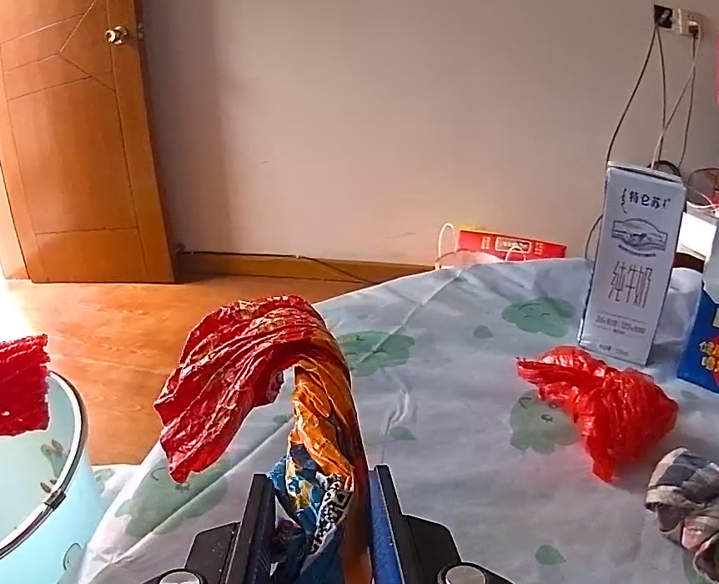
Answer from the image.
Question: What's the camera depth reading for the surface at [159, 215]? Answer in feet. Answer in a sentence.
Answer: I'd estimate 5.8 feet.

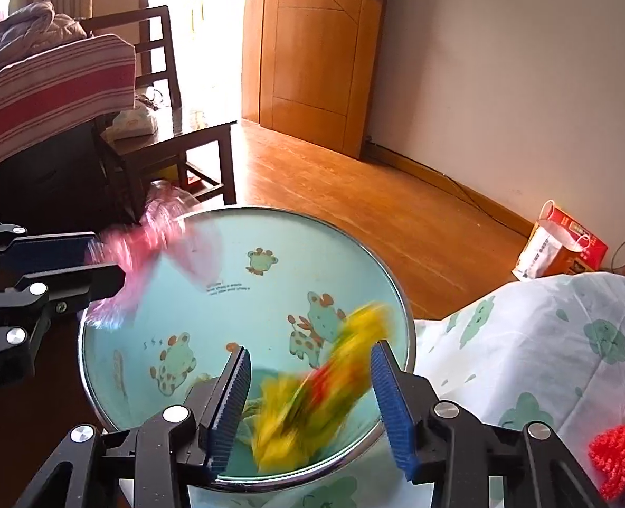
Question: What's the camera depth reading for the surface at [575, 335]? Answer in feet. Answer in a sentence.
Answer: I'd estimate 0.6 feet.

